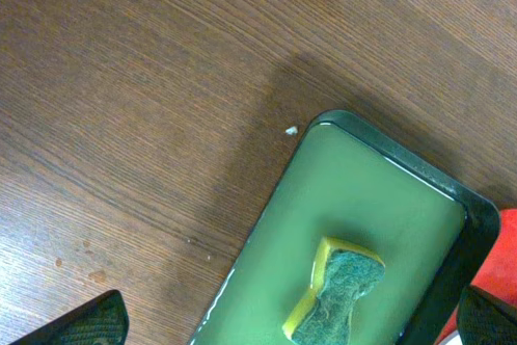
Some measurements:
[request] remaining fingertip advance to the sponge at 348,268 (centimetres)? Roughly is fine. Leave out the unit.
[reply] 15
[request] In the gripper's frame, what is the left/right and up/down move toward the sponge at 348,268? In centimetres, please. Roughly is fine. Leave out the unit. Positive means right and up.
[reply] 4, -11
